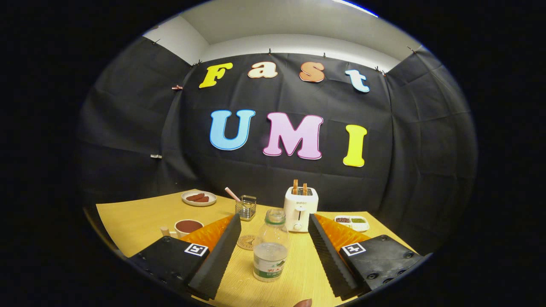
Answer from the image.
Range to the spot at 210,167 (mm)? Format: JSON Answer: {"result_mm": 891}
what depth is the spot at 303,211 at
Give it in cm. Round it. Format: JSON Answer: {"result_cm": 46}
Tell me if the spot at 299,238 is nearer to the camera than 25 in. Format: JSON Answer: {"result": true}
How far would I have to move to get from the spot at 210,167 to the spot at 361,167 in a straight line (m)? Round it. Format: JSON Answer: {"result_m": 1.00}
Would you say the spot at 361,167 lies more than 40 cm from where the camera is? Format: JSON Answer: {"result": true}
